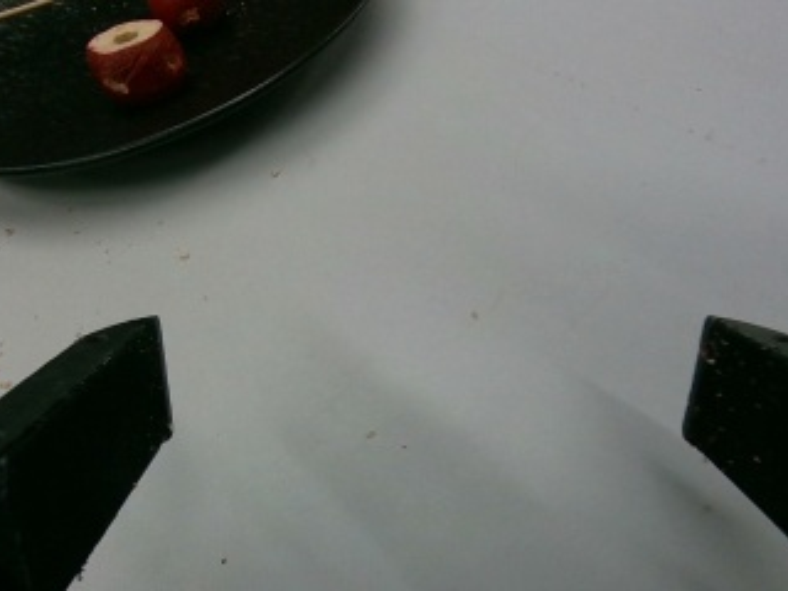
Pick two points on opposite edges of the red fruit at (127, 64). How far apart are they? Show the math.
Actual span ≈ 3.0 cm
Edge pixels: (95, 76), (181, 47)
Apparent span = √((181 - 95)² + (76 - 47)²) = 91 px
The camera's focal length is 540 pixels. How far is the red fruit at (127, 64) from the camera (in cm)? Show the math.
Depth = focal length · actual span / apparent span = 540 · 3.0 / 91 = 17.8 cm
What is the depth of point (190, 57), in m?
0.203
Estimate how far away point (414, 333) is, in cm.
13.2
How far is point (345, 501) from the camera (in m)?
0.112
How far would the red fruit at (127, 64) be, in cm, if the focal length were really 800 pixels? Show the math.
Depth = focal length · actual span / apparent span = 800 · 3.0 / 91 = 26.4 cm
